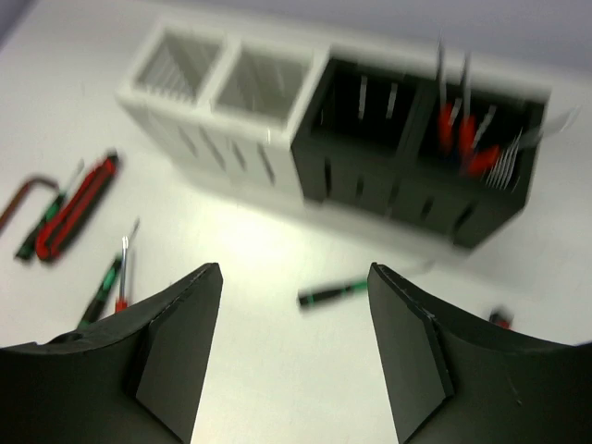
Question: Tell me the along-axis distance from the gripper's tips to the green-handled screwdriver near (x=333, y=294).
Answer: 4.3 inches more.

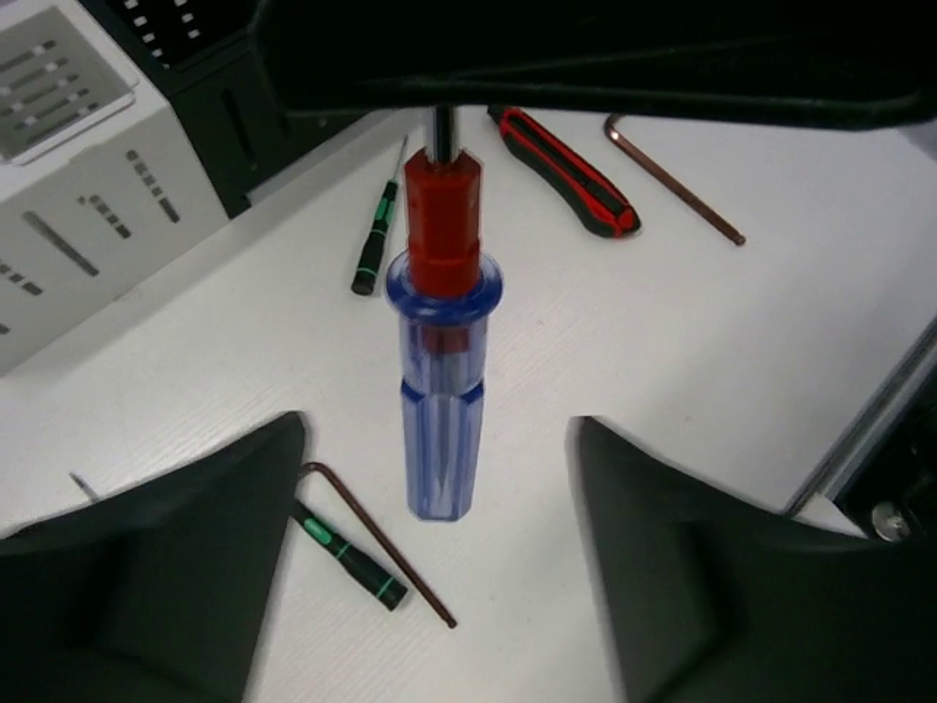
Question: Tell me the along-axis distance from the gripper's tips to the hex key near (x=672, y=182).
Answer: 13.4 inches more.

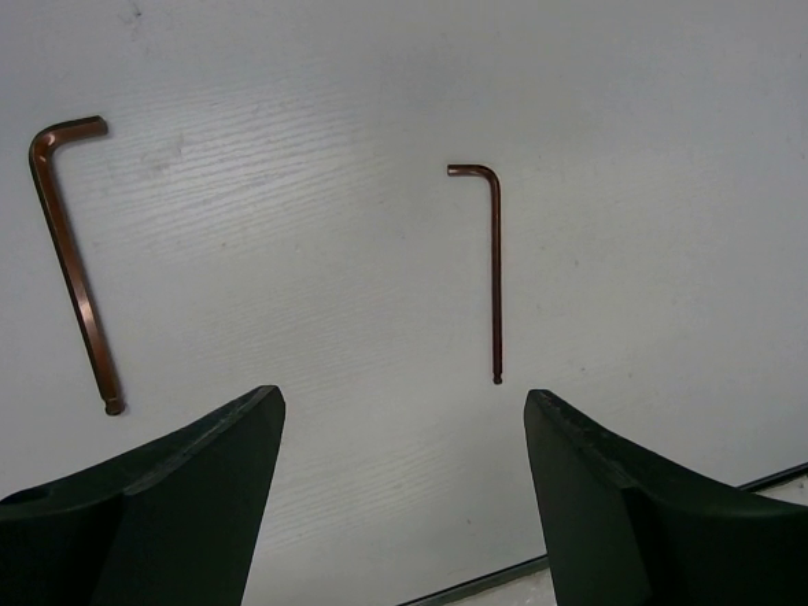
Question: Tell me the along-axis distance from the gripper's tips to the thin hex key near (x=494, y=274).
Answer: 6.9 inches more.

